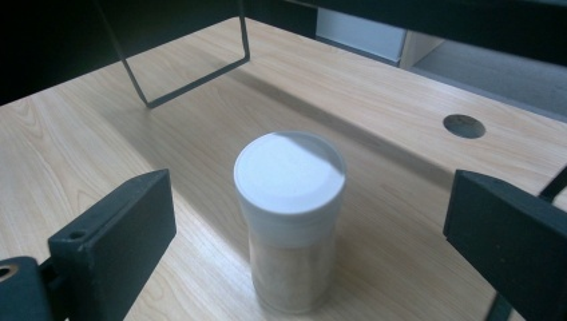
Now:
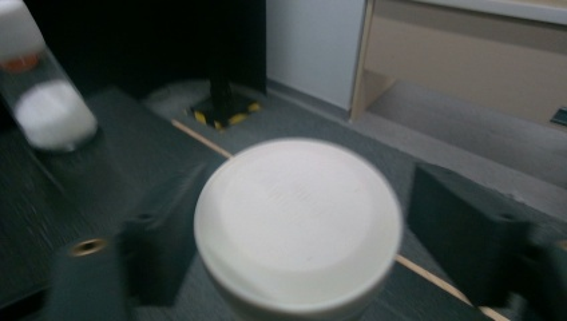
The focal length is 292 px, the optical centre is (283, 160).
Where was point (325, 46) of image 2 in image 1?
out of view
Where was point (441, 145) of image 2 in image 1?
[499, 98]
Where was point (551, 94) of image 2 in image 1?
out of view
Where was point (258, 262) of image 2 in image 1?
moved
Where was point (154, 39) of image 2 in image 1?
out of view
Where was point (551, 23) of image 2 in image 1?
out of view
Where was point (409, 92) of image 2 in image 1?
[461, 50]
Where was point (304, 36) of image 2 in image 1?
out of view
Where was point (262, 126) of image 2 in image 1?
hidden
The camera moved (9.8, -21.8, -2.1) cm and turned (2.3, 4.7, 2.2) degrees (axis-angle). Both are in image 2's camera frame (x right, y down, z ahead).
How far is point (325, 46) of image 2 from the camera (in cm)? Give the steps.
Same point in image 1: out of view, so can't triangulate
Depth by eye ~ 157.0 cm
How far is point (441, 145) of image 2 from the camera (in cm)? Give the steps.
Same point in image 1: (499, 98)
Lens distortion: small
Corrected for the turn = (499, 98) rotated by (-2.3, -4.7, -2.2) degrees = (460, 106)
Disparity in y = 106 - 145 = -39 px
Pixels from centre = 106 - 160 = -54 px
Depth = (focal length * move down - pixels from centre * move ahead) / disparity = (292 * (-21.8) - (-54) * (-2.1)) / (-39) = (-6365.6 - 113.4) / (-39) = -6479 / (-39) = 166.1 cm
